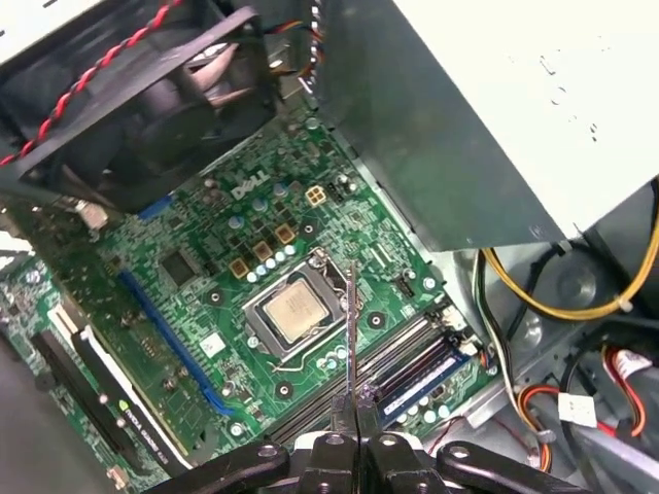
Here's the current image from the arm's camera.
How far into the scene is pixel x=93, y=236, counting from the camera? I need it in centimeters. 25.5 centimeters from the camera.
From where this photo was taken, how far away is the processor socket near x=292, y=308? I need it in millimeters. About 261 millimeters.
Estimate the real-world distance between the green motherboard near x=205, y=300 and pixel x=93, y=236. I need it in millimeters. Around 80 millimeters, point to point.
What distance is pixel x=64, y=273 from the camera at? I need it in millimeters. The depth is 197 millimeters.
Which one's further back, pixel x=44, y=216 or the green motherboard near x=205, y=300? The green motherboard near x=205, y=300 lies farther out.
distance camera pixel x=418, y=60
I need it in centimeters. Looks like 14.2 centimeters.
